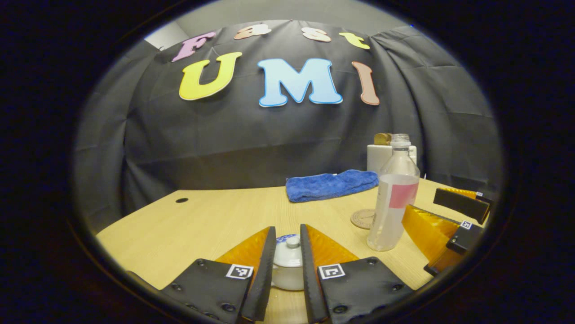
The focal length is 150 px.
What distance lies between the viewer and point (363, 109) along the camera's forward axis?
611 mm

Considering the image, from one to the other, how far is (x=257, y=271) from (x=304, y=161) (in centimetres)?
58.4

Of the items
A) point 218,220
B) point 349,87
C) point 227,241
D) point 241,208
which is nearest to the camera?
point 227,241

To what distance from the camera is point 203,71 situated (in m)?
0.52

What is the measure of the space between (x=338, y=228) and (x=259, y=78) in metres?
0.74

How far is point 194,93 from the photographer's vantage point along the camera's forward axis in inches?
20.53

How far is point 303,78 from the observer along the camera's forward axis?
0.57m

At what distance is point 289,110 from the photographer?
1.939 ft

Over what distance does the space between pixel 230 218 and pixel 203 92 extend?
655 millimetres

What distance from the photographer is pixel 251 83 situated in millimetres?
561

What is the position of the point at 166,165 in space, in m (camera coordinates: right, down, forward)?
(-0.637, -0.014, 0.564)

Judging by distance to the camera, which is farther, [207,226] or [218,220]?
[218,220]

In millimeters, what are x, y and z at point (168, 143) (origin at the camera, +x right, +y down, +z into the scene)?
(-611, -143, 544)

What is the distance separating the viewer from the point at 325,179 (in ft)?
1.89

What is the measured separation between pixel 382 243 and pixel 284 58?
0.90 metres

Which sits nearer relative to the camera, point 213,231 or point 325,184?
point 213,231

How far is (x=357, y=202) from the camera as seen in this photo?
381 millimetres

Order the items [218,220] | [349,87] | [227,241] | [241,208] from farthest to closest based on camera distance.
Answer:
[349,87] → [241,208] → [218,220] → [227,241]

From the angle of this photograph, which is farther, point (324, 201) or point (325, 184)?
point (325, 184)

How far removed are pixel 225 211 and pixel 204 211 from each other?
2.95 inches

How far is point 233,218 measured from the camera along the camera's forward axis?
34.0 cm

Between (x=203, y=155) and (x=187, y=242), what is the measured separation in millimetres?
476

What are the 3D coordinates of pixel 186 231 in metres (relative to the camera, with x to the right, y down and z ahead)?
(-0.247, 0.176, 0.256)
